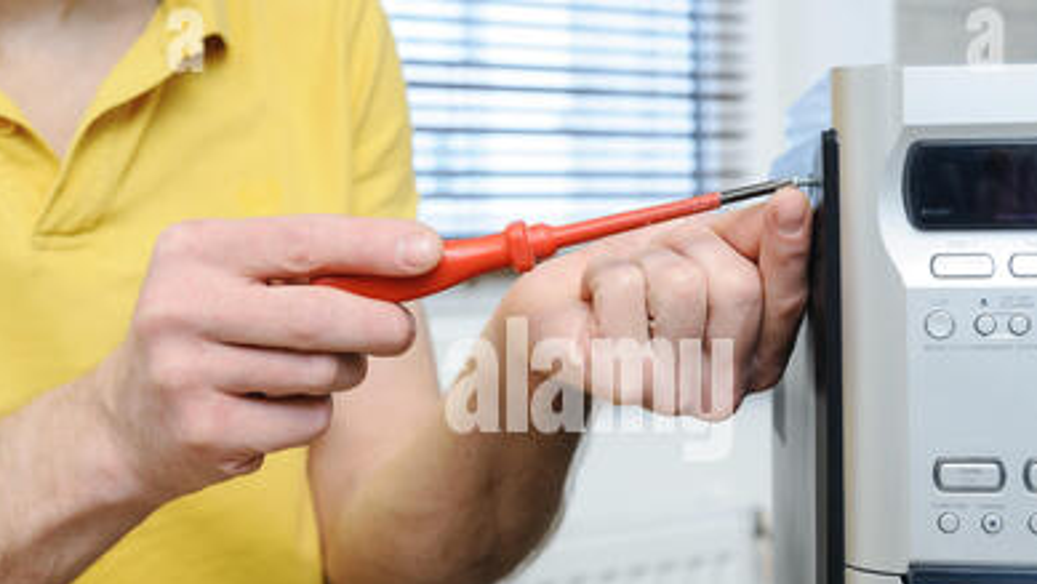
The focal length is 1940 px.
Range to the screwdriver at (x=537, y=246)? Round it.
70 centimeters.
